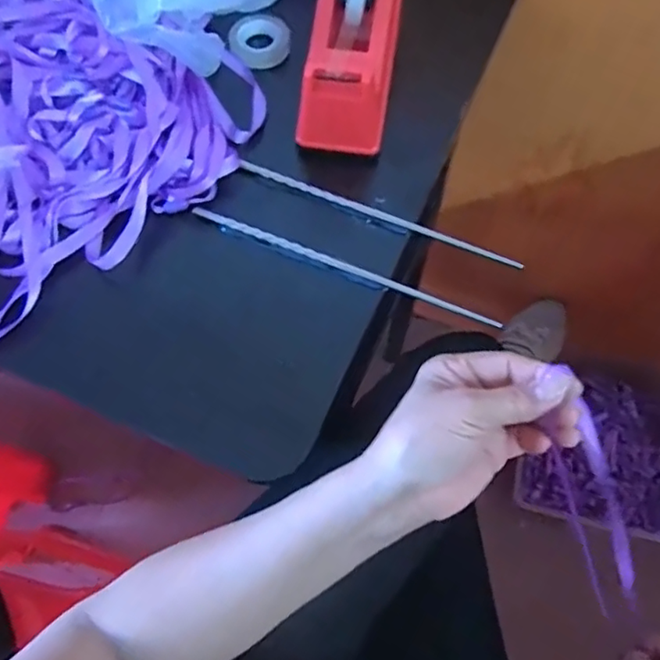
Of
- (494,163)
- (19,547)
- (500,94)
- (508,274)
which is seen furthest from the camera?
(19,547)

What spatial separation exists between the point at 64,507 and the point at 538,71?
3.400 feet

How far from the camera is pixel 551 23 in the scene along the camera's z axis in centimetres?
60.4

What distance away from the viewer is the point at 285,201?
0.432 meters

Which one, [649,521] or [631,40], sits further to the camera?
[649,521]

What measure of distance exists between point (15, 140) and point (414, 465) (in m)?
0.355

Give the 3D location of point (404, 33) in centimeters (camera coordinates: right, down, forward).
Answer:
(7.8, -30.5, 62.3)

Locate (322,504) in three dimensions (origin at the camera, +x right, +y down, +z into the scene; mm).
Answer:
(-4, 99, 329)

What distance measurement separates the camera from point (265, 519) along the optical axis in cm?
34.4

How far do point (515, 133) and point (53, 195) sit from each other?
20.82 inches

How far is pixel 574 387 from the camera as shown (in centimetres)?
32.4

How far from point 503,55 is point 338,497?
0.531 m

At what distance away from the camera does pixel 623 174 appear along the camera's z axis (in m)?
0.733

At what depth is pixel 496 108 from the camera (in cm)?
68.7

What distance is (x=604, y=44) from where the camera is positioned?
0.609m

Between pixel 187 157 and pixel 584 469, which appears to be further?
pixel 584 469

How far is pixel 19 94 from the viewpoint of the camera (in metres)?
0.434

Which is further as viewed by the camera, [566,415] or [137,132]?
[137,132]

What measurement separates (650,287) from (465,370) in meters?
0.636

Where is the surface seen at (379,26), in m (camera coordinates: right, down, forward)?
(0.035, -0.212, 0.424)

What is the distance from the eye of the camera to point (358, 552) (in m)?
0.334

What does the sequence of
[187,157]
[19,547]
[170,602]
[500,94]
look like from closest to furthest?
[170,602] < [187,157] < [500,94] < [19,547]

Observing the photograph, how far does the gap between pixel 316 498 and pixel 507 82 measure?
0.532m
